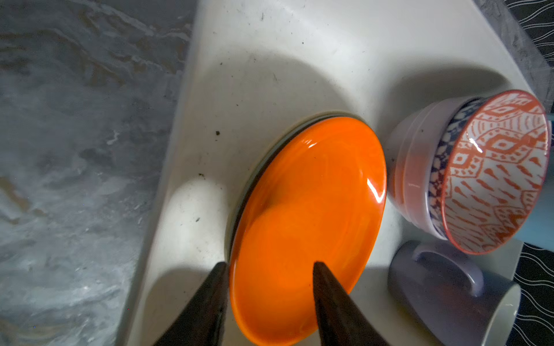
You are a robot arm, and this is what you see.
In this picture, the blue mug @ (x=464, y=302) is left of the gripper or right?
right
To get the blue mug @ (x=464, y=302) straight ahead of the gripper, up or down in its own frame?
down
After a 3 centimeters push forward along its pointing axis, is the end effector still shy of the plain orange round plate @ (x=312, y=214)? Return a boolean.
true
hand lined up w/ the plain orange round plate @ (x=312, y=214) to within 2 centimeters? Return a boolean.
false
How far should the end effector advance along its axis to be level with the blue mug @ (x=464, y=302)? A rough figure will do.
4 centimeters
